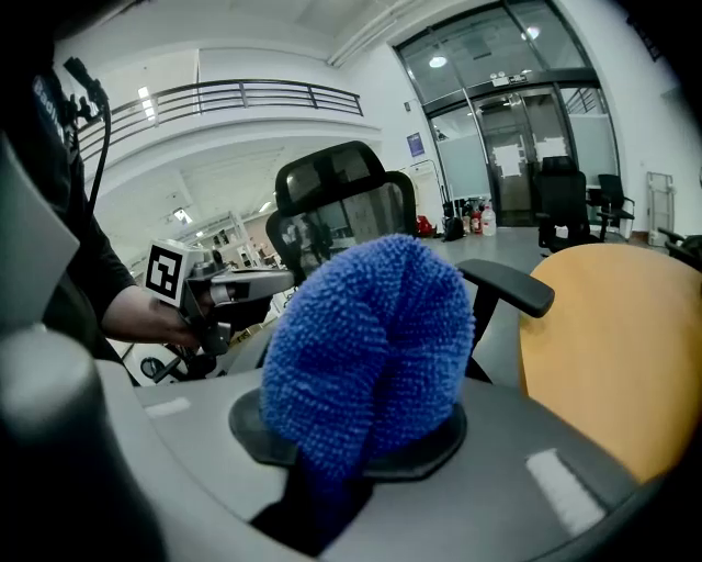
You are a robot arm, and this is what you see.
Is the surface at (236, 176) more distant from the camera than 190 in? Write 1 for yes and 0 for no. 0
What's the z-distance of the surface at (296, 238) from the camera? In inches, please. 21.8 in
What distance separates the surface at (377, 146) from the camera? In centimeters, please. 318.1 cm
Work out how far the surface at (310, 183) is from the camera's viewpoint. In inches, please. 18.7 in
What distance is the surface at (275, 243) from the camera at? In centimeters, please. 54.6 cm
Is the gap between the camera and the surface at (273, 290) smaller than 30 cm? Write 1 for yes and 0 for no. 1
